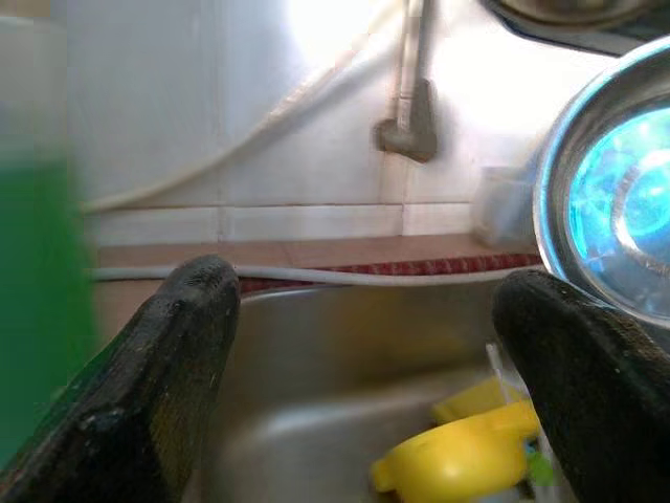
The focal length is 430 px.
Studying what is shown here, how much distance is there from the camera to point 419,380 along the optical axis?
1.443ft

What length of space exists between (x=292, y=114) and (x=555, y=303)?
0.339 metres

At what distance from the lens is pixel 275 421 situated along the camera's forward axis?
385mm

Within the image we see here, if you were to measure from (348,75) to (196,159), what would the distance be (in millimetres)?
155

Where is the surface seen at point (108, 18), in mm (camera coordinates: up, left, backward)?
(170, 170, -312)

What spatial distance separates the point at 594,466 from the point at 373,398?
376 millimetres

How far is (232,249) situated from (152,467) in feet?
1.139

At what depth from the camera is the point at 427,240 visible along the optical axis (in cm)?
46.4

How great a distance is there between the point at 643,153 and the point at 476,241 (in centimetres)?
30.8

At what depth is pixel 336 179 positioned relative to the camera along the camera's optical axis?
16.64 inches

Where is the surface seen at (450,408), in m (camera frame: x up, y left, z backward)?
(-0.160, -0.113, -0.418)

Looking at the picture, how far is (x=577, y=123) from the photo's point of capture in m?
0.159

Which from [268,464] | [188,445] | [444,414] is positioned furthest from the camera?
[444,414]

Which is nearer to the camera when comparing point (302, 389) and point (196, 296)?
point (196, 296)

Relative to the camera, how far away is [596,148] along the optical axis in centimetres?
16.5

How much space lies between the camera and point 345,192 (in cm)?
43.2

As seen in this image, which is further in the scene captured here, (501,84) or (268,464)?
(501,84)

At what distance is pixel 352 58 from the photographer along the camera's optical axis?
1.233 feet

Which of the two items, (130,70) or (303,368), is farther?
(303,368)

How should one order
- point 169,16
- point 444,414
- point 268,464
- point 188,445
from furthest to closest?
point 444,414
point 268,464
point 169,16
point 188,445

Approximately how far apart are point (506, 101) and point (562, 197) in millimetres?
323

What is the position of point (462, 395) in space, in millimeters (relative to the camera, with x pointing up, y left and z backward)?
(-153, -128, -432)

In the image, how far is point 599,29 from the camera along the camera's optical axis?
1.363ft
